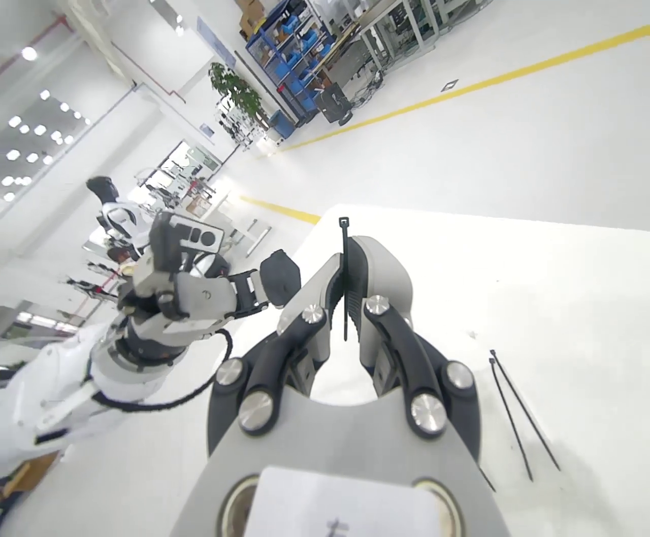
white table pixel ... (508, 265)
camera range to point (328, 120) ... 3.71 meters
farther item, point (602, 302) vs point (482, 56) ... point (482, 56)
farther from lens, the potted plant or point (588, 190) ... the potted plant
